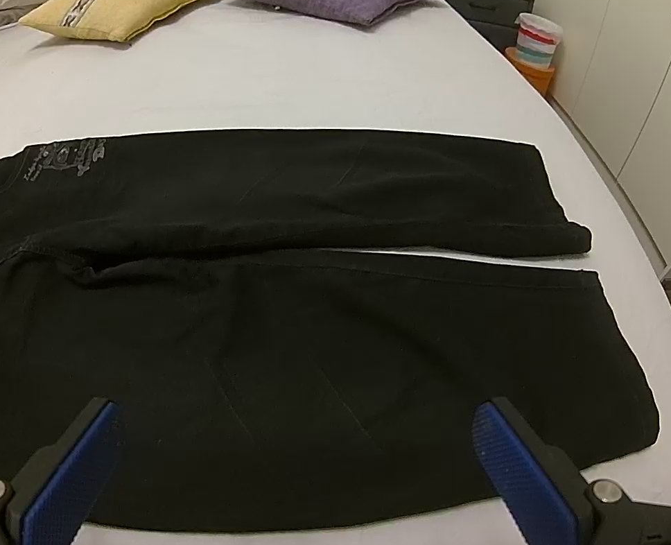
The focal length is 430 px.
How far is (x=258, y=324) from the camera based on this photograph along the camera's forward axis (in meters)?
0.293

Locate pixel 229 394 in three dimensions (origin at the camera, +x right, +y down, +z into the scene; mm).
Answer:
(-66, 78, 258)

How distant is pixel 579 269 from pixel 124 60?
78.7 cm

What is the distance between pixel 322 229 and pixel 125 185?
0.640ft

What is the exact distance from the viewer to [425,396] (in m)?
0.261

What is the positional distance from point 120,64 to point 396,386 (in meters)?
0.721

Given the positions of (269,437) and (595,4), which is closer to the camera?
(269,437)

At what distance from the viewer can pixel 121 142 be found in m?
0.412

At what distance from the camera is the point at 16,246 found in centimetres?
29.4

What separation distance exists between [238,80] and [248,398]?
49.7cm

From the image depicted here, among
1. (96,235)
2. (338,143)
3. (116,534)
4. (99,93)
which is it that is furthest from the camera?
(99,93)

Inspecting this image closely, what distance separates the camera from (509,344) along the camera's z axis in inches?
11.31

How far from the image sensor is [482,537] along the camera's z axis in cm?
22.6

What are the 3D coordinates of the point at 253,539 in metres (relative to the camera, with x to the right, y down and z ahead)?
(-0.047, 0.163, 0.221)

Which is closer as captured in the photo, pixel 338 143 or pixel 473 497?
pixel 473 497

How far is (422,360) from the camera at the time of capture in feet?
0.905

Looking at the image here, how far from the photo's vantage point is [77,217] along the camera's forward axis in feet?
1.081

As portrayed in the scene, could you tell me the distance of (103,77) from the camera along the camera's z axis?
610 mm

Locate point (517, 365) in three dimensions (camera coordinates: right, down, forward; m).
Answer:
(0.129, 0.065, 0.278)

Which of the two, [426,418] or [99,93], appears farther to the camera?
[99,93]

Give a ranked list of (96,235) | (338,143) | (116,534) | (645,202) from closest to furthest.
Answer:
(116,534), (96,235), (338,143), (645,202)

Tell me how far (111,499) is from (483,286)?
0.299 meters

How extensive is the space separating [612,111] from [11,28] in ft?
6.970
